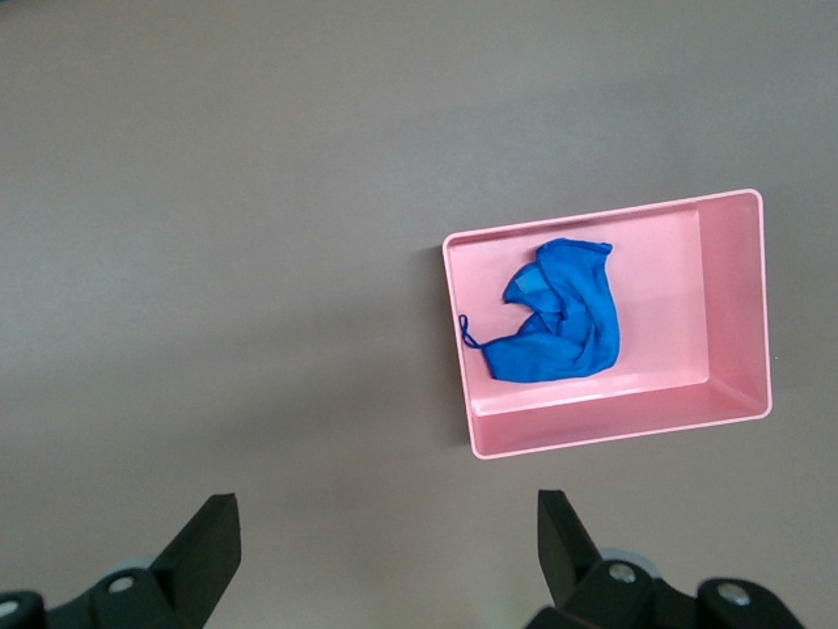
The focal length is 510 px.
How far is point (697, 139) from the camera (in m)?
0.584
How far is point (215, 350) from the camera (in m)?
0.632
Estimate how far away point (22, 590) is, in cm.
69.2
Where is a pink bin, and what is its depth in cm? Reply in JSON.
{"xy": [685, 267], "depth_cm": 61.0}
